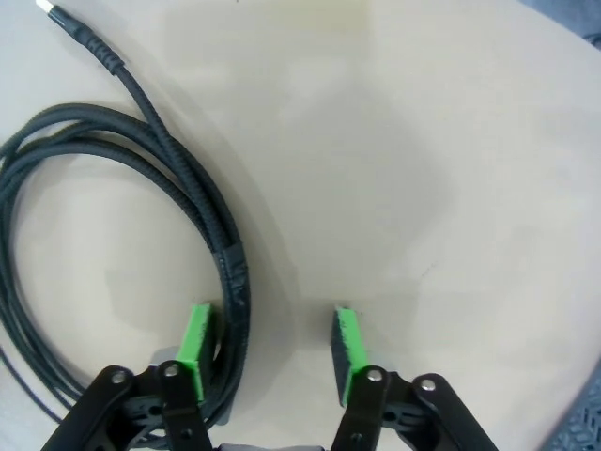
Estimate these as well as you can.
What distance is the spot at pixel x=245, y=241 from the camera at? Tell me briefly.

140 millimetres, roughly.

Determine whether the spot at pixel x=440, y=45 is located at a distance greater than 80 millimetres from the camera. (Y/N)

Y.

Along the viewing direction, how far away is the spot at pixel x=340, y=334? Tell me briefly.

That's 127 millimetres.

